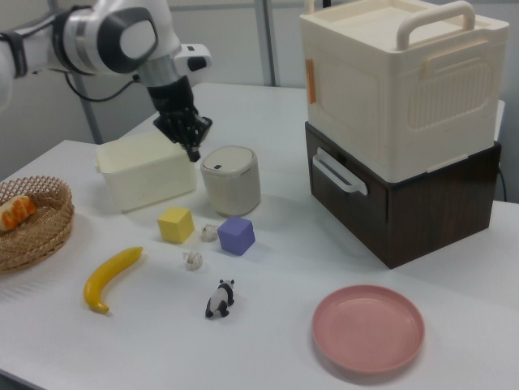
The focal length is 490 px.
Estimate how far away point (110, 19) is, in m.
0.71
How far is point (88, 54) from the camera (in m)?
0.72
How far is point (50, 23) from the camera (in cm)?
75.6
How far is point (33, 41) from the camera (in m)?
0.73
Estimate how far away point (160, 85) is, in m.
0.85
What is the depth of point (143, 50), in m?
0.75
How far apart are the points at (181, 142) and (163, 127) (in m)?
0.04
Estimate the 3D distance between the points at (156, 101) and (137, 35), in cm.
15.4
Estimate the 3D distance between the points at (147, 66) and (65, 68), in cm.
12.7
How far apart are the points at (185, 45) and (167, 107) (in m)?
0.11
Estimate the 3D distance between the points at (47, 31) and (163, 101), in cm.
21.0
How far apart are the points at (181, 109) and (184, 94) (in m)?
0.03
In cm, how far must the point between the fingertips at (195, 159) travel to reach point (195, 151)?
3.0
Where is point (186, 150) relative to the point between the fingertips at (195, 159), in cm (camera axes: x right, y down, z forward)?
-1.5, -1.6, -2.2
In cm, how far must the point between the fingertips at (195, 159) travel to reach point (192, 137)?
4.9
